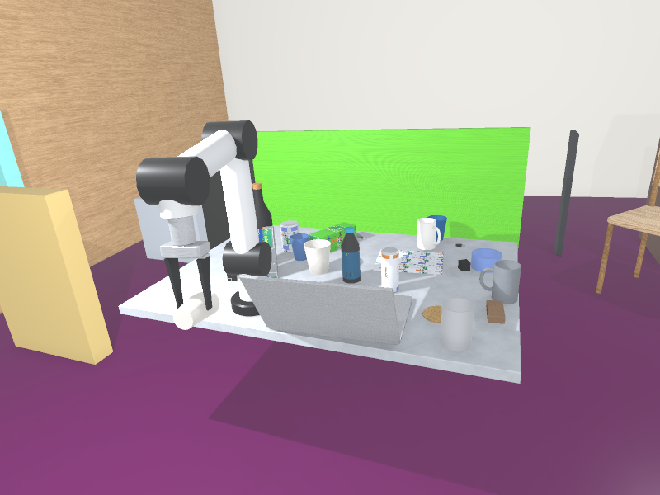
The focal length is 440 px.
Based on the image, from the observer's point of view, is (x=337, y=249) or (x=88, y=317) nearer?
(x=337, y=249)

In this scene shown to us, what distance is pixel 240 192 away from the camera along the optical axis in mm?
1149

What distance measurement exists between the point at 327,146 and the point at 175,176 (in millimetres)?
1119

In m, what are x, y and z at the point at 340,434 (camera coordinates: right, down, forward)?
(0.039, 0.715, 1.676)

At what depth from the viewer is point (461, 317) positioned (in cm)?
100.9

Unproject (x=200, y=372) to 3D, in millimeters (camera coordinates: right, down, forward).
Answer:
(-615, 596, 2087)

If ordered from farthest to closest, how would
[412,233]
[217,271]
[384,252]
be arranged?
[412,233], [217,271], [384,252]

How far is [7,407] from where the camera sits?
1933 millimetres

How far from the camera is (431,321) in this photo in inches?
46.16

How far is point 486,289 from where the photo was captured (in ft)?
4.18

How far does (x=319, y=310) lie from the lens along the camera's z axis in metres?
1.05

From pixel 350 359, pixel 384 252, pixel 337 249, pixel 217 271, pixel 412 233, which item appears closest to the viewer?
pixel 384 252

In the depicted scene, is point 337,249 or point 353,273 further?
point 337,249

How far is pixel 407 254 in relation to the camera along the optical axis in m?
1.58

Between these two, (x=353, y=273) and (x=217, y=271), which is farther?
(x=217, y=271)

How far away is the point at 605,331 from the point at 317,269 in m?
1.65

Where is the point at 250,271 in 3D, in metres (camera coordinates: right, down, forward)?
(-0.221, 0.065, 1.218)

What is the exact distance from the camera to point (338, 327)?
42.84 inches

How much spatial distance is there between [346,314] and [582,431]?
3.912 ft

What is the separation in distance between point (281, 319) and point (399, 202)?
0.93 m

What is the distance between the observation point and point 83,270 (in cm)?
208.5

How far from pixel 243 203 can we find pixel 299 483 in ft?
3.21

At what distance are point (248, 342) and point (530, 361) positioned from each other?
1.38 m
